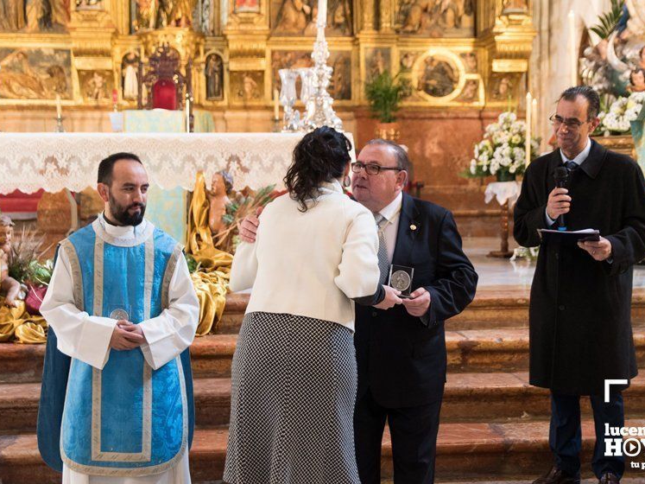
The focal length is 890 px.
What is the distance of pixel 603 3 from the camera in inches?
422

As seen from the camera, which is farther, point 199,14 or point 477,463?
point 199,14

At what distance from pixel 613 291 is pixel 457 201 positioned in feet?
25.0

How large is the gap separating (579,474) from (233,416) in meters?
1.87

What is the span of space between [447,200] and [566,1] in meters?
3.04

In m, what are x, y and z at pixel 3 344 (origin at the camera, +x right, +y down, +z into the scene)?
(-1.83, 0.59, 5.11)

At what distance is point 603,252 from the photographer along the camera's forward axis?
352cm

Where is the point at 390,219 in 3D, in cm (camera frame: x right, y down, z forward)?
(25, -8, 329)

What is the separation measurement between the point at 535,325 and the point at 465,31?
8182 millimetres

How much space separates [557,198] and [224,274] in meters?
2.93

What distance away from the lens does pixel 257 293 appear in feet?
9.48

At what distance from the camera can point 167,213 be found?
688 cm

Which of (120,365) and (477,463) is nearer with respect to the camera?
(120,365)

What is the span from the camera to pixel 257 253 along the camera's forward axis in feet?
9.61

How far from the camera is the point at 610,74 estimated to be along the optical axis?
746cm

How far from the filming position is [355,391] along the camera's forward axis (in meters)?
2.95

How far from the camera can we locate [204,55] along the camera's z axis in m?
11.1

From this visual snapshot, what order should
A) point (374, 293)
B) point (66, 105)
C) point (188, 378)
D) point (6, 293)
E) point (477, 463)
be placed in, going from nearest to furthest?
1. point (374, 293)
2. point (188, 378)
3. point (477, 463)
4. point (6, 293)
5. point (66, 105)

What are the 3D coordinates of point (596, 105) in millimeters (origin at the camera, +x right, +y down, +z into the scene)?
(1116, -554, 3612)

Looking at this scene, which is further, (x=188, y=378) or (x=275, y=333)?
(x=188, y=378)

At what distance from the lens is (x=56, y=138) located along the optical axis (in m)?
5.72

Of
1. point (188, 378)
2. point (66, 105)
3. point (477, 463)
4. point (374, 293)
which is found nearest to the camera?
point (374, 293)

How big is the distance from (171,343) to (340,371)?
0.71 metres
